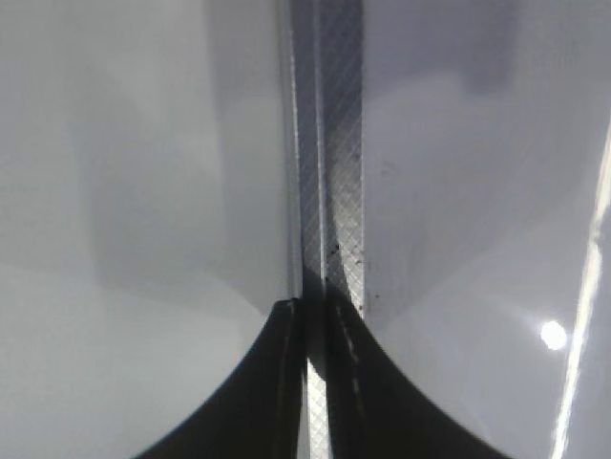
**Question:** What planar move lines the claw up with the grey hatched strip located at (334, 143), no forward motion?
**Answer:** Right by 4 mm, up by 50 mm

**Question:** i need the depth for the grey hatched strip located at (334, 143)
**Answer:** 104 mm

